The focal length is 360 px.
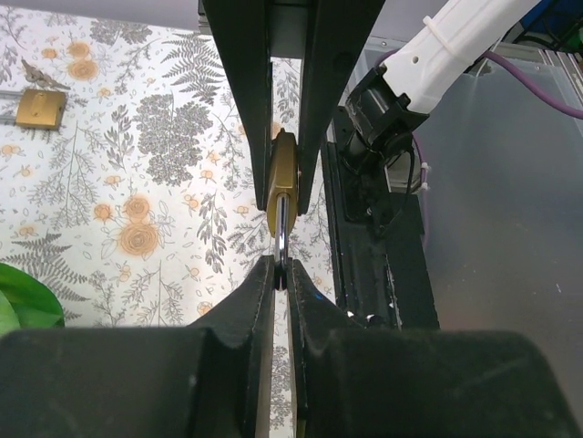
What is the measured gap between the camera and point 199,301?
0.40m

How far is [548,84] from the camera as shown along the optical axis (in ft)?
2.33

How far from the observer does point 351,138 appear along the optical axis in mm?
490

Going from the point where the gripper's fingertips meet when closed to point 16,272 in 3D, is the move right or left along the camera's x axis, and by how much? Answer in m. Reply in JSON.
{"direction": "left", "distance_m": 0.210}

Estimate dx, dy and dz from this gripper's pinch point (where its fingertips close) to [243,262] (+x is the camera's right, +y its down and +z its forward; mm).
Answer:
(-48, 30, 281)

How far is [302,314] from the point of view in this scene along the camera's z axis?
0.286ft

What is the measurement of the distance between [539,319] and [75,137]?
66.2cm

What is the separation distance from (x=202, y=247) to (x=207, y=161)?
123 mm

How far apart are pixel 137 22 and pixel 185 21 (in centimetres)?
7.7

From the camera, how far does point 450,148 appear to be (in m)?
0.58

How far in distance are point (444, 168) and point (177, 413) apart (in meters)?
0.60

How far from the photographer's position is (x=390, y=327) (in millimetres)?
430

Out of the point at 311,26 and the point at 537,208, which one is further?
the point at 537,208

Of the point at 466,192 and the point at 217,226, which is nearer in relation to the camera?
the point at 217,226

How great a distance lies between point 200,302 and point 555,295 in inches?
19.12

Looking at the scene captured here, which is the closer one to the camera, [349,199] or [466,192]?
[349,199]

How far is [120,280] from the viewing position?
0.39 m

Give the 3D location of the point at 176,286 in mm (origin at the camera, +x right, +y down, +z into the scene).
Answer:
(-122, 72, 403)

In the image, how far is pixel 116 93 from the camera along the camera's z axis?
1.642ft

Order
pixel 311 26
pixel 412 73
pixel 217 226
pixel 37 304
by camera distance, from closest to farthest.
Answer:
pixel 311 26, pixel 37 304, pixel 412 73, pixel 217 226

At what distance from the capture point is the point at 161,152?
47.3 cm

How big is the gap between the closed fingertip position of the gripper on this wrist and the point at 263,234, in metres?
0.30

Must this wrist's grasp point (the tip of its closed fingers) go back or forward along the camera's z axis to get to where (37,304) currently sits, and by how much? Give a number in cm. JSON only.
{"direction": "forward", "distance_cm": 13.1}

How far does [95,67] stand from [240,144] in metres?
0.24

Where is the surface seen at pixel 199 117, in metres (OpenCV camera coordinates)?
(-0.121, -0.150, 0.510)

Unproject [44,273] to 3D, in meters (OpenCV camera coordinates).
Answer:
(-0.260, 0.055, 0.383)

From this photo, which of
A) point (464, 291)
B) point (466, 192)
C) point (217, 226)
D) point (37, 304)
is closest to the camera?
point (37, 304)
